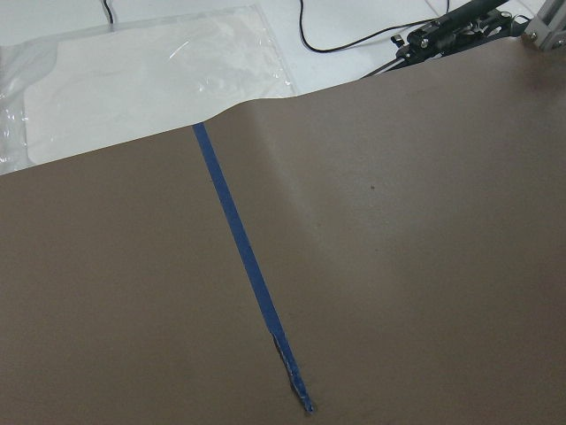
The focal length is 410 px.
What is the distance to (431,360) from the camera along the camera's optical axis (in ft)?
0.951

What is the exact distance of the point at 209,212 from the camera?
0.335 meters

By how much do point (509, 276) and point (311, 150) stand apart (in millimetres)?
190

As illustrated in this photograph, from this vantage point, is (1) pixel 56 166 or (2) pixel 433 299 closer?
(2) pixel 433 299

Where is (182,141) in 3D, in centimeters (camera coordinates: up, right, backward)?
(6.5, -9.0, -36.6)

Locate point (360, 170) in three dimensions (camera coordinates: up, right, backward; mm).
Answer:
(39, 67, -360)

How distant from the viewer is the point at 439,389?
11.08 inches

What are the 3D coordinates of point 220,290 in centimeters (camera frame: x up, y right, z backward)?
(-5.6, -4.7, -30.6)

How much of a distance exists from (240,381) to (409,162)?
23.0cm

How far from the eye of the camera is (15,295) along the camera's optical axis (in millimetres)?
299

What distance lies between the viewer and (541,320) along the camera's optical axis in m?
0.306

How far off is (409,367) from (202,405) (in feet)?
0.469

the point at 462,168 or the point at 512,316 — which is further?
the point at 462,168

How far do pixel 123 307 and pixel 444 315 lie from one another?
235mm

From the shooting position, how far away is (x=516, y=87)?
0.414m

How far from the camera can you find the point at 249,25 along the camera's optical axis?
0.596 meters

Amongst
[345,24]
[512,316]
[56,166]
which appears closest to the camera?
[512,316]

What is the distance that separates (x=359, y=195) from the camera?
34.9 cm

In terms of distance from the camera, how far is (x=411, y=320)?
302mm

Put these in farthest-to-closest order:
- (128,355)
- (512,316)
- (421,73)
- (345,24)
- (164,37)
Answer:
(345,24) > (164,37) > (421,73) > (512,316) > (128,355)

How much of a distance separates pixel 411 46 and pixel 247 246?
0.367 meters

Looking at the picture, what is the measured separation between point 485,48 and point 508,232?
218mm

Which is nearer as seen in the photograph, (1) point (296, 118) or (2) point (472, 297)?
(2) point (472, 297)
